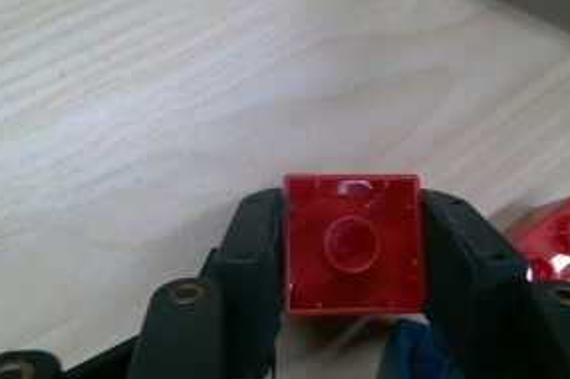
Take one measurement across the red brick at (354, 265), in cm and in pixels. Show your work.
Actual size ≈ 2.9 cm
Endpoints: (354, 175), (354, 314)
Size in pixels = 314 − 175 = 139 px
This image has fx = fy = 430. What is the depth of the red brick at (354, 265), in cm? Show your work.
Depth = focal length × actual size / size in pixels = 430 × 2.9 / 139 = 9.0 cm
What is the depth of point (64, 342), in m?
0.113
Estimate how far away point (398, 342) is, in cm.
8.9
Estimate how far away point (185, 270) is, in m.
0.118
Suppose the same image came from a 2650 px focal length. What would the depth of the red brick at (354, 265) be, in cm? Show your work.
Depth = focal length × actual size / size in pixels = 2650 × 2.9 / 139 = 55.3 cm
